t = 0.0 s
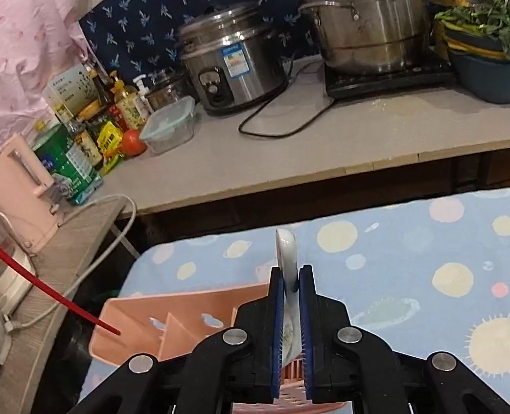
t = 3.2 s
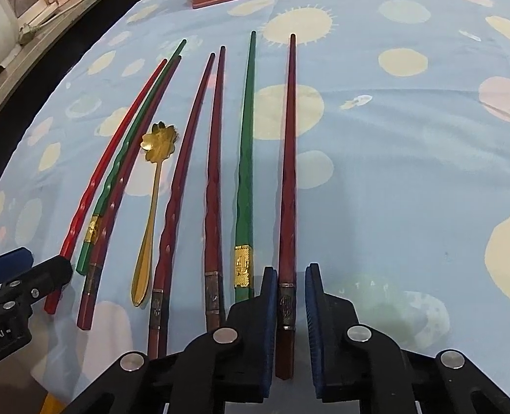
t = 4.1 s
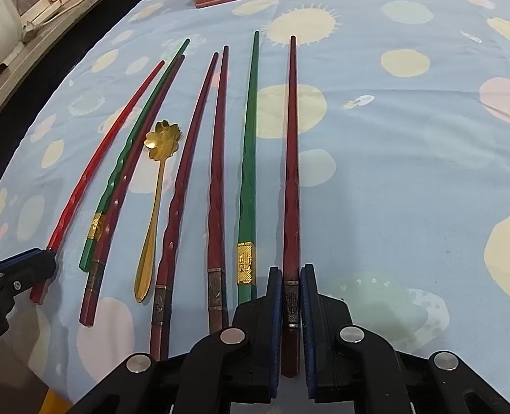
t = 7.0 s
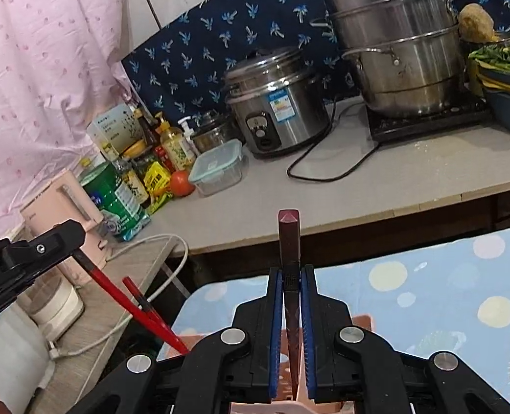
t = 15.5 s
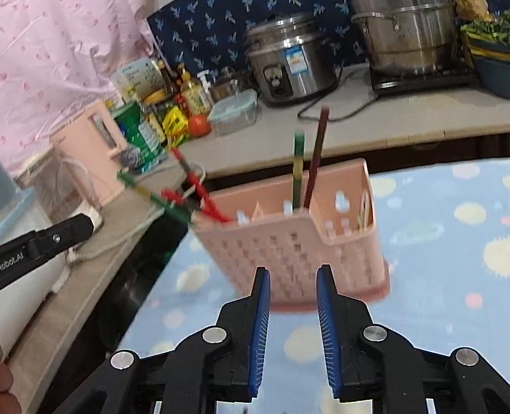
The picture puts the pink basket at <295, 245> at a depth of 28 cm.
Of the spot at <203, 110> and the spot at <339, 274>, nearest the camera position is the spot at <339, 274>.
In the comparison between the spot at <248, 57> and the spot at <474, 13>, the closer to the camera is the spot at <474, 13>.
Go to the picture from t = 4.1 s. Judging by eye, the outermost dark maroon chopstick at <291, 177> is 15 cm from the camera.
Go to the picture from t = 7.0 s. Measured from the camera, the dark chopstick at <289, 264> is 11 cm away.
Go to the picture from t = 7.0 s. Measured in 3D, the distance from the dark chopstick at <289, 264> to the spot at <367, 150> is 58 cm.
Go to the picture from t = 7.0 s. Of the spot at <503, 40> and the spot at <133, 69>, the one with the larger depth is the spot at <133, 69>.
